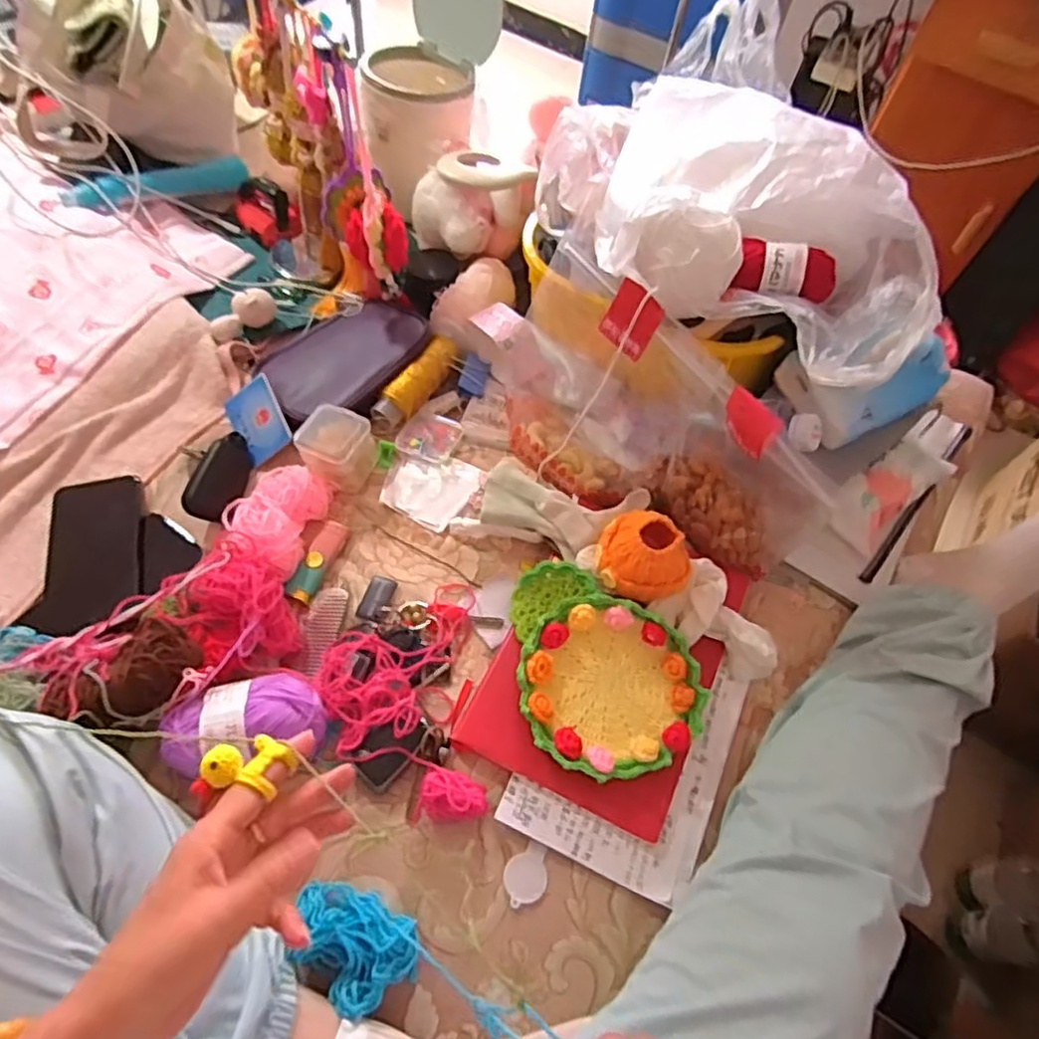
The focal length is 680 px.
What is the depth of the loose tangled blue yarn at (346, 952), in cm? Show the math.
Opposite edges: (312, 881), (406, 981)
True size across the line of sight ≈ 9.4 cm
Apparent size = sqrt((406 - 312)^2 + (981 - 881)^2) = 137 px
Distance from the camera = focal length * true size / apparent size = 680 * 9.4 / 137 = 46.7 cm
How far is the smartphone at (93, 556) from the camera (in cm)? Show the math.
Opposite edges: (109, 479), (76, 632)
True size across the line of sight ≈ 13.8 cm
Apparent size = sqrt((109 - 76)^2 + (632 - 479)^2) = 157 px
Distance from the camera = focal length * true size / apparent size = 680 * 13.8 / 157 = 59.8 cm
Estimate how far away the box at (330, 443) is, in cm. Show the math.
Opposite edges: (305, 420), (372, 471)
True size across the line of sight ≈ 7.8 cm
Apparent size = sqrt((372 - 305)^2 + (471 - 420)^2) = 84 px
Distance from the camera = focal length * true size / apparent size = 680 * 7.8 / 84 = 63.1 cm
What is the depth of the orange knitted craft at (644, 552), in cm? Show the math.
Opposite edges: (597, 560), (691, 560)
True size across the line of sight ≈ 7.9 cm
Apparent size = 691 - 597 = 94 px
Distance from the camera = focal length * true size / apparent size = 680 * 7.9 / 94 = 57.1 cm
